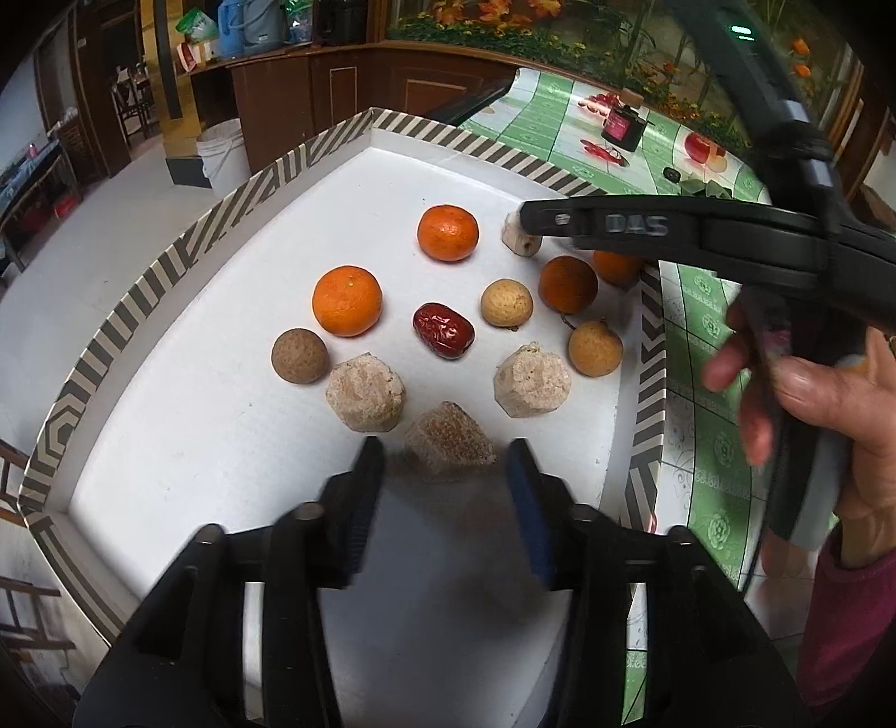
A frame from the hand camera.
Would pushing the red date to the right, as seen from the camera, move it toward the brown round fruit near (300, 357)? No
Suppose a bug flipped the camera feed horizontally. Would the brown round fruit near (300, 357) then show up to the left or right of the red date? Right
